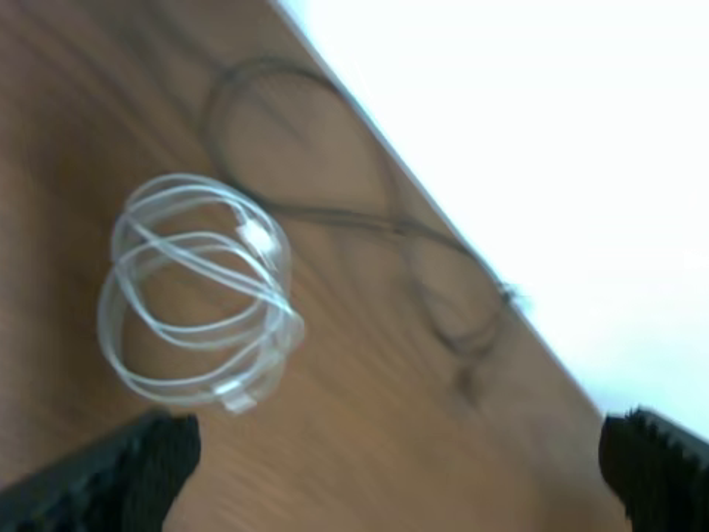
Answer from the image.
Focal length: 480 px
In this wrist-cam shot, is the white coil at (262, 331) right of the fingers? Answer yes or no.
No.
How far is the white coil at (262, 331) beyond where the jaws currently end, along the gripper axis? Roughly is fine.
The gripper's remaining advance to be level with the white coil at (262, 331) is 22 centimetres.
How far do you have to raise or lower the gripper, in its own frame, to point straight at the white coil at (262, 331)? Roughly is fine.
The gripper's vertical error to the white coil at (262, 331), expressed in its own frame, is 12 centimetres down.
